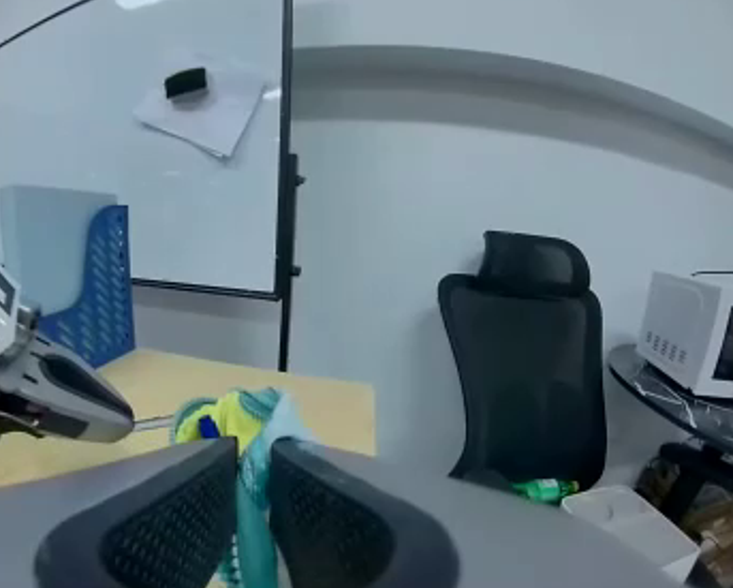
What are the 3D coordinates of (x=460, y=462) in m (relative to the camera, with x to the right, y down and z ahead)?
(0.230, 0.380, 0.725)

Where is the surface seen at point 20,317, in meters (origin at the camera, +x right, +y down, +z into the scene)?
(-0.235, 0.020, 0.140)

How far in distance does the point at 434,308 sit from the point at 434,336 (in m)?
0.09

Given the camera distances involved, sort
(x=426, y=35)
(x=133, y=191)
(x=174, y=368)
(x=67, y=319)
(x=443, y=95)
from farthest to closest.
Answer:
1. (x=443, y=95)
2. (x=426, y=35)
3. (x=133, y=191)
4. (x=174, y=368)
5. (x=67, y=319)

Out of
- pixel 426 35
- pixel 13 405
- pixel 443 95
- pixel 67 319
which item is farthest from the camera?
pixel 443 95

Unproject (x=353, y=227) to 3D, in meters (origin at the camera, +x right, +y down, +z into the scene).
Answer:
(-0.034, -0.197, 0.966)

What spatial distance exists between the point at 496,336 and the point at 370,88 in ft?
2.52

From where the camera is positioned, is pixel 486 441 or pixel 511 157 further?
pixel 511 157

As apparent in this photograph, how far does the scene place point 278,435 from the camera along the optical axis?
10.5 centimetres

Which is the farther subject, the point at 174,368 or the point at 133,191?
the point at 133,191

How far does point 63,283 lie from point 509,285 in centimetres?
100.2

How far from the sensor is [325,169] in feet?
3.04

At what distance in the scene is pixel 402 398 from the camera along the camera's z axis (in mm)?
1085

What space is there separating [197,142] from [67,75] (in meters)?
0.54

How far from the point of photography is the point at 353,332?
1.03 meters

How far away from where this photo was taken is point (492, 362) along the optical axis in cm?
81.9

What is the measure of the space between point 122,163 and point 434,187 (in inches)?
34.21

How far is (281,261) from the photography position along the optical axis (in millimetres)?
691

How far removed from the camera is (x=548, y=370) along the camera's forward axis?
0.83 m

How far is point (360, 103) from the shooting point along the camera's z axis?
2.918 feet

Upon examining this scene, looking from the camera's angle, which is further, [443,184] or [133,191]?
[443,184]

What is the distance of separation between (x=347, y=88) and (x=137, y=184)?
66.7 centimetres

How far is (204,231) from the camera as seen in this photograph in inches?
26.35
